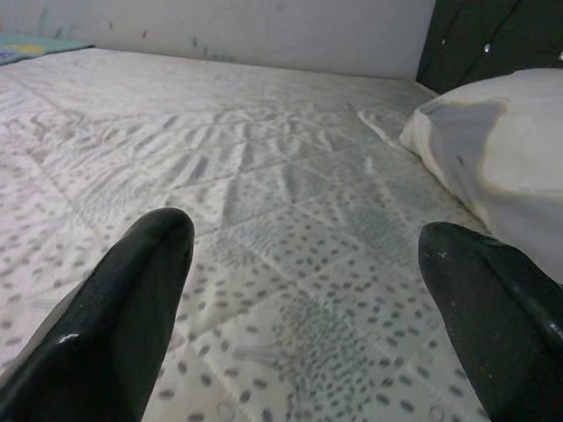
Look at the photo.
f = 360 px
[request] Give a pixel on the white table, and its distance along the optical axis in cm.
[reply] Not in the image
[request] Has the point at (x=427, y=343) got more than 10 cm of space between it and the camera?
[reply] Yes
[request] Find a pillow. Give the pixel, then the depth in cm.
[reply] (x=501, y=150), 38 cm
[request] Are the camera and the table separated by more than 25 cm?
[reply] No table in view
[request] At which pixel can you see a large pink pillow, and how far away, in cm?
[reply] Not in the image
